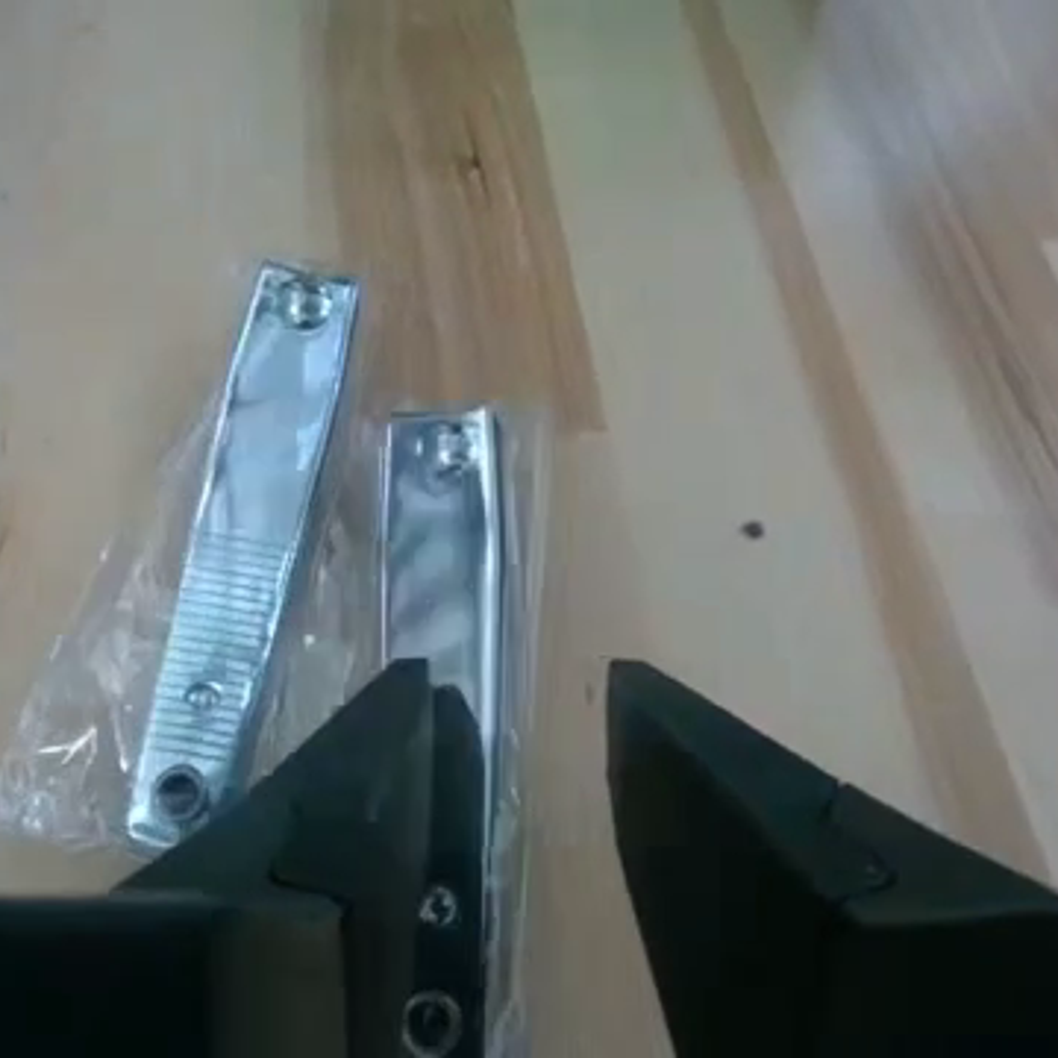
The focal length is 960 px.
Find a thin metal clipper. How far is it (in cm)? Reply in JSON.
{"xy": [257, 518], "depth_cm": 12.3}
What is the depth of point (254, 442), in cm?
12.8
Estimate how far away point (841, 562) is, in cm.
13.7
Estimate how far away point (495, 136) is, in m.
0.175
